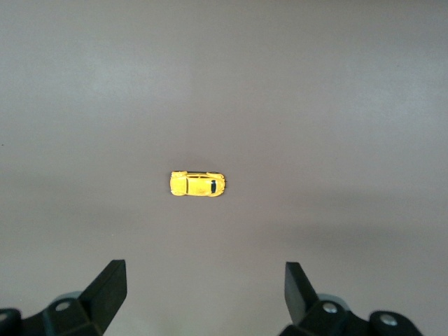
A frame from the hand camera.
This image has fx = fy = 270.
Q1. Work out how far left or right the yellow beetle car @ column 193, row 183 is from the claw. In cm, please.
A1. Probably 4.7 cm to the left.

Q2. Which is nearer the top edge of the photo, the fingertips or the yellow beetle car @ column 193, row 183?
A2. The yellow beetle car @ column 193, row 183 is nearer the top of the photo than the fingertips.

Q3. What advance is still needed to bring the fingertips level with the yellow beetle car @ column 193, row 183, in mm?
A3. 352 mm ahead.

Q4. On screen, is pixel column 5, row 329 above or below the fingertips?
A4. In the image, pixel column 5, row 329 is below the fingertips.

